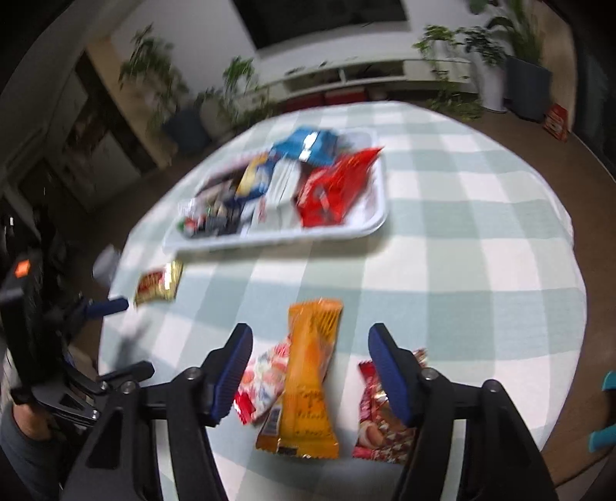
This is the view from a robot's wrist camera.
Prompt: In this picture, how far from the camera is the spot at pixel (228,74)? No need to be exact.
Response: 151 cm

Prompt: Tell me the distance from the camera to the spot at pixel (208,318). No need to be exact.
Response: 21 cm

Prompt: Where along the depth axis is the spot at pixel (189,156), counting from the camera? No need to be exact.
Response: 220 cm

